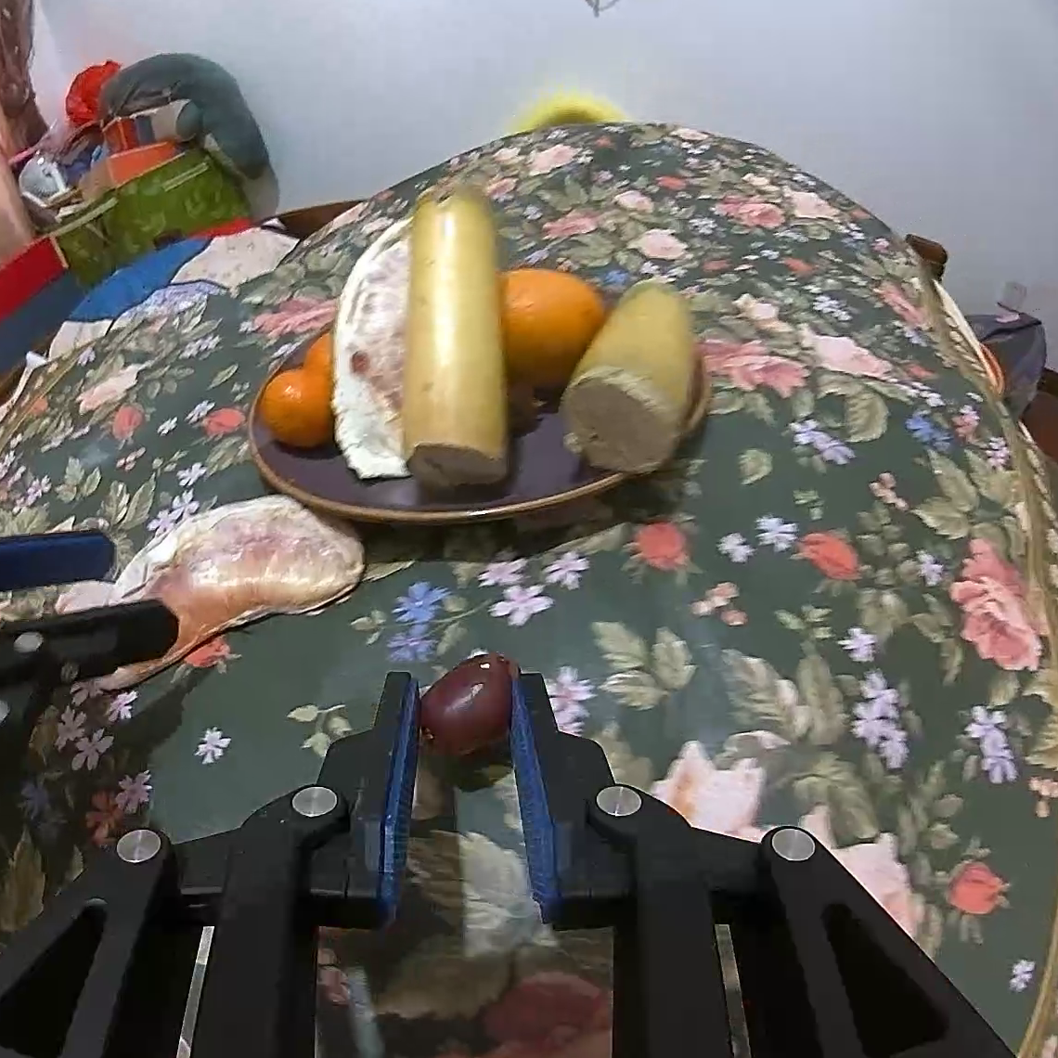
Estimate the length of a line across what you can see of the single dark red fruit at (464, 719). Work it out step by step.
Real span ≈ 2.2 cm
Edges: (459, 759), (474, 655)
Apparent span = √((474 − 459)² + (759 − 655)²) = 105 px
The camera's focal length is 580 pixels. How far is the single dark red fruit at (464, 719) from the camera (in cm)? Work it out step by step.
Distance from the camera = focal length × real span / apparent span = 580 × 2.2 / 105 = 12.2 cm
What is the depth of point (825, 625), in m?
0.147
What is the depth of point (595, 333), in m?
0.207
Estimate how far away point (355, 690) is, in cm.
15.6
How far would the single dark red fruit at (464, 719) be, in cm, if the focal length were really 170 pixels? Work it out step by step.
Distance from the camera = focal length × real span / apparent span = 170 × 2.2 / 105 = 3.6 cm
